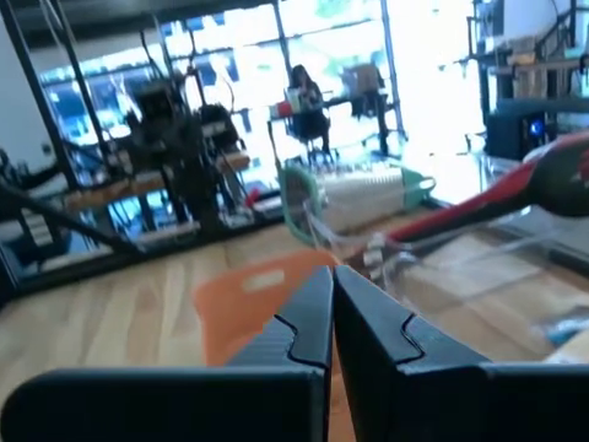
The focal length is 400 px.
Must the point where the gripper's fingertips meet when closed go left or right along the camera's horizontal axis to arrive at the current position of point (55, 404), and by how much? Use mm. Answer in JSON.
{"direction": "left", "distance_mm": 32}

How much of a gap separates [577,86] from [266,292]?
144.51 inches

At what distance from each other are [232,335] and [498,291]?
0.286 metres

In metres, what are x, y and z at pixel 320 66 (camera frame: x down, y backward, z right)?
(-1.491, -3.842, 0.257)

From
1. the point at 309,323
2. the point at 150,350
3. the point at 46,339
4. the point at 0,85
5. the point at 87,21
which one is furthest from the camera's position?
the point at 87,21

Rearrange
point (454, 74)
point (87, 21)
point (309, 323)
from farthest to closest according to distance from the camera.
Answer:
point (454, 74) → point (87, 21) → point (309, 323)

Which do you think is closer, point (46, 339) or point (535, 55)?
point (46, 339)

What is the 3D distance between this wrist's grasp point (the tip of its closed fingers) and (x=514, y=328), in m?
0.326

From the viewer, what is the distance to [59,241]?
800 millimetres

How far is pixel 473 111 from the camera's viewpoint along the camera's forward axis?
415.4cm

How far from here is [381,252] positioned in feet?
1.561

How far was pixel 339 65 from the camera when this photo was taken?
12.812 feet

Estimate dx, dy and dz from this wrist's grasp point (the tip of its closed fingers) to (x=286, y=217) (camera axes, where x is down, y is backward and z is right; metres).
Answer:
(-0.023, -0.617, -0.026)

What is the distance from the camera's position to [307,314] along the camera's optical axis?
0.249ft

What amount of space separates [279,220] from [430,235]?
14.84 inches

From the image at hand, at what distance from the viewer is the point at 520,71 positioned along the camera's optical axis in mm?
3528

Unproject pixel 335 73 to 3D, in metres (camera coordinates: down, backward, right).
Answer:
(-1.459, -3.913, 0.407)

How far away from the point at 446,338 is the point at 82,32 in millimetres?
3702

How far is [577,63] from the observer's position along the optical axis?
2.862 meters

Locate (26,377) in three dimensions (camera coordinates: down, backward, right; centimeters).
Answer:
(17.6, -45.1, -30.2)

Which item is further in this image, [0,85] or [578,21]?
[578,21]

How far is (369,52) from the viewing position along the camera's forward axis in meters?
3.980

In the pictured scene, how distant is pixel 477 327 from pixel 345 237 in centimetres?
28.7

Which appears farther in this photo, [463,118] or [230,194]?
[463,118]

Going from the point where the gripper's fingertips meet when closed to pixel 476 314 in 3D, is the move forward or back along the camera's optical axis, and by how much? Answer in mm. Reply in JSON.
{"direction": "forward", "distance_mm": 281}

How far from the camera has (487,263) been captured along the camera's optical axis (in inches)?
18.68

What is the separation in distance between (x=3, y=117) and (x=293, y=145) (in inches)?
83.15
